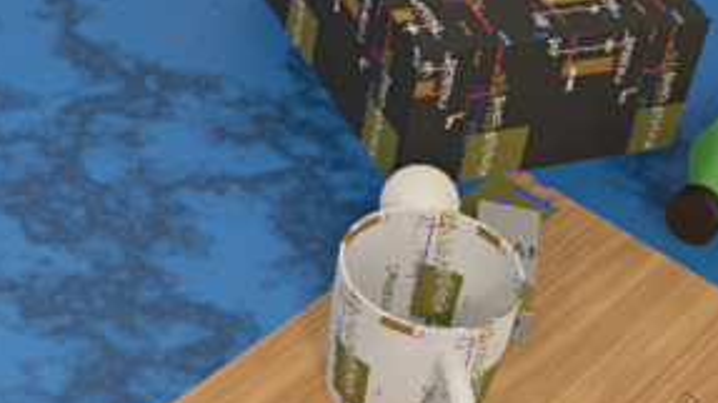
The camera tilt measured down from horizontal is 38°.
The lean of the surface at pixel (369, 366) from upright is 3°.
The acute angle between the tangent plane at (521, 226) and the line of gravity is 90°.
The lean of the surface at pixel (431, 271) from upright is 3°.
